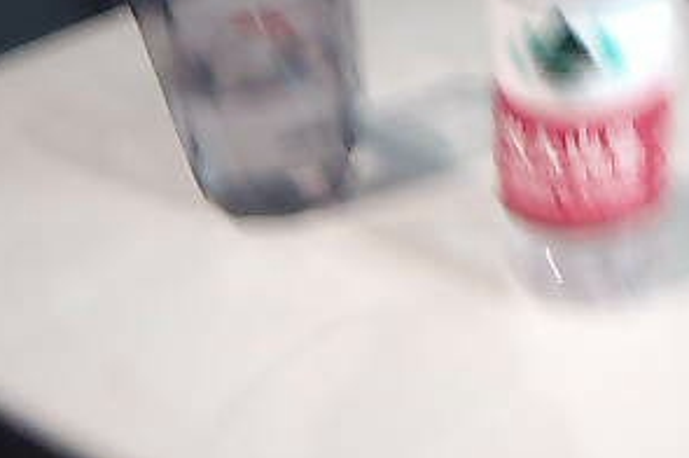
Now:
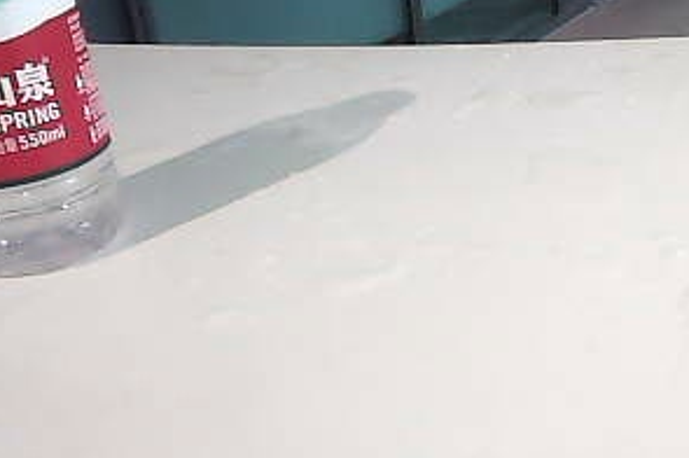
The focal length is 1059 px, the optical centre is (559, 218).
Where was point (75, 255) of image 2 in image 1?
[614, 297]
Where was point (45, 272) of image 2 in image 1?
[585, 308]
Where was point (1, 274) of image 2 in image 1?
[543, 298]
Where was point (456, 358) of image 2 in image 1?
out of view
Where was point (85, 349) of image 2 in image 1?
[628, 435]
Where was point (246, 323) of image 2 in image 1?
out of view
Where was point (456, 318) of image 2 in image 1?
out of view
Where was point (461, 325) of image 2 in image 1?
out of view
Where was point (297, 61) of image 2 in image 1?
out of view
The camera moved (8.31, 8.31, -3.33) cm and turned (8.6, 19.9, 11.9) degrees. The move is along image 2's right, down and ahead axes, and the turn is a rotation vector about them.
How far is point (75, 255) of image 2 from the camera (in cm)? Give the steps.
Match in image 1: (614, 297)
Lens distortion: small
Without the rotation = (614, 297) rotated by (-8.6, -19.9, -11.9) degrees = (270, 493)
Shift in y = 493 - 255 = 238 px
Pixels from centre = 493 - 218 = 275 px
Depth = (focal length * move down - pixels from centre * move ahead) / shift = (1059 * 8.31 - 275 * (-3.33)) / 238 = (8800.29 - (-915.75)) / 238 = 9716.04 / 238 = 40.8 cm
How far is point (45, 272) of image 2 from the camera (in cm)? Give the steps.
Match in image 1: (585, 308)
Lens distortion: small
Without the rotation = (585, 308) rotated by (-8.6, -19.9, -11.9) degrees = (240, 513)
Shift in y = 513 - 272 = 241 px
Pixels from centre = 513 - 218 = 295 px
Depth = (focal length * move down - pixels from centre * move ahead) / shift = (1059 * 8.31 - 295 * (-3.33)) / 241 = (8800.29 - (-982.35)) / 241 = 9782.64 / 241 = 40.6 cm
